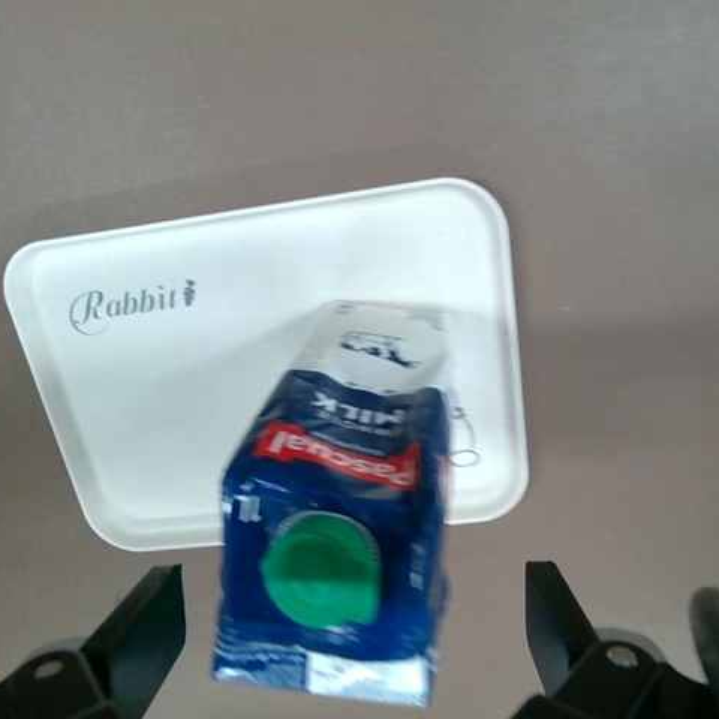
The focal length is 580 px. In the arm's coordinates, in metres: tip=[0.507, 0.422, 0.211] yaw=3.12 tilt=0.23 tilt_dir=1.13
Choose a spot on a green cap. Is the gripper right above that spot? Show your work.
Green cap: at (328, 571)
Going straight down, the gripper lands at: (355, 572)
Gap right in the picture: about -0.007 m
Gap up in the picture: about 0.001 m
Picture right, in the arm's axes = (cos(yaw), sin(yaw)) = (cos(3.12), sin(3.12)) = (-1.000, 0.022)
Picture up, in the arm's axes = (-sin(yaw), cos(yaw)) = (-0.022, -1.000)
Move = gap right * picture right + gap up * picture up = -0.007 * (-1.000, 0.022) + 0.001 * (-0.022, -1.000) = (0.007, -0.001) m
Target = tip + move = (0.507, 0.422) + (0.007, -0.001) = (0.514, 0.421) m
Length of the move = sqrt(0.007^2 + (-0.001)^2) = 0.007 m
Lined up (within 0.02 m)? 0.007 < 0.02, so yes
